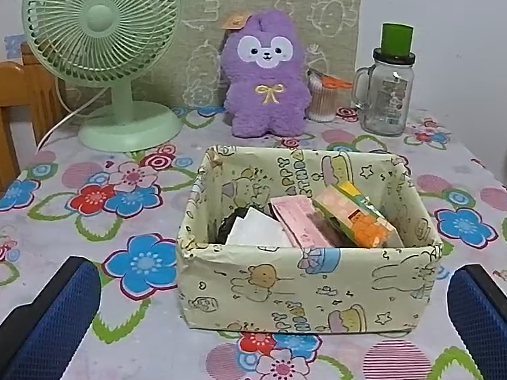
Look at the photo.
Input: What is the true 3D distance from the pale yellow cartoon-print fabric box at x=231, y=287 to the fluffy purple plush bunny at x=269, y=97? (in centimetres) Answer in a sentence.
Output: Between the pale yellow cartoon-print fabric box at x=231, y=287 and the fluffy purple plush bunny at x=269, y=97, the distance is 40.3 cm.
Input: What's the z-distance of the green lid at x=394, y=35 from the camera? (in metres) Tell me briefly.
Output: The depth of the green lid at x=394, y=35 is 0.638 m.
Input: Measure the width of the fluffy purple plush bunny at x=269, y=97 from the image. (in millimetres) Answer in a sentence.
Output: For the fluffy purple plush bunny at x=269, y=97, the width is 128 mm.
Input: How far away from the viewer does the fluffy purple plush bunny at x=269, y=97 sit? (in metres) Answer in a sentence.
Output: The fluffy purple plush bunny at x=269, y=97 sits 0.650 m from the camera.
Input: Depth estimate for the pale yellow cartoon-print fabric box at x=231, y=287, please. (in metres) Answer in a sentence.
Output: Along the camera's viewing axis, the pale yellow cartoon-print fabric box at x=231, y=287 is 0.286 m out.
